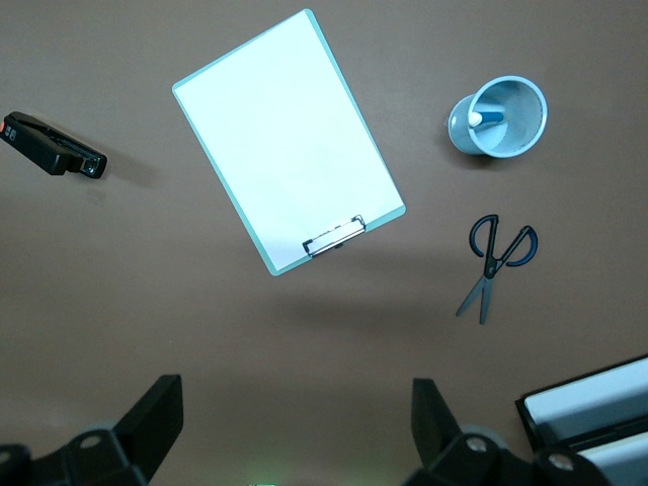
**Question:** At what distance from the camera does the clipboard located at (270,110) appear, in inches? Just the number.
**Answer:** 21.6

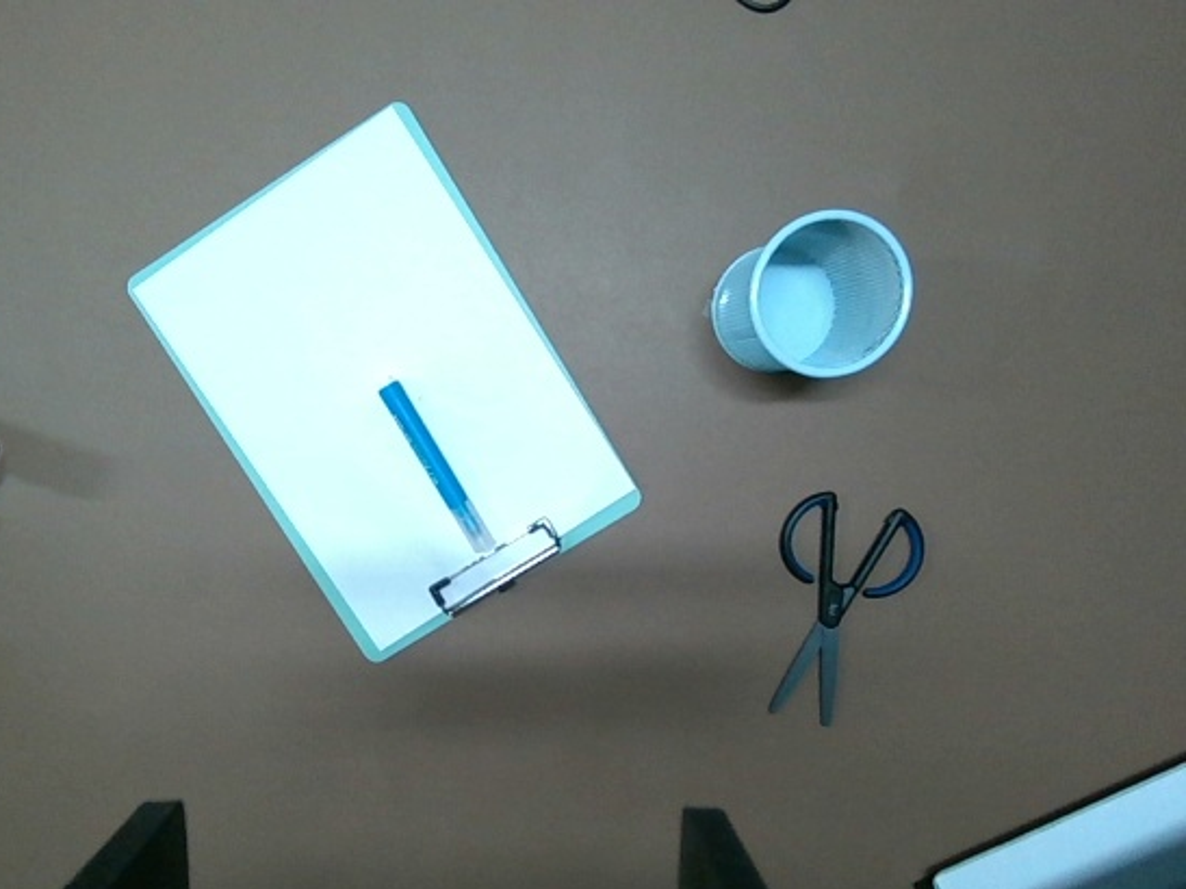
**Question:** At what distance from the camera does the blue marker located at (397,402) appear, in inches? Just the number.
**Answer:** 21.7

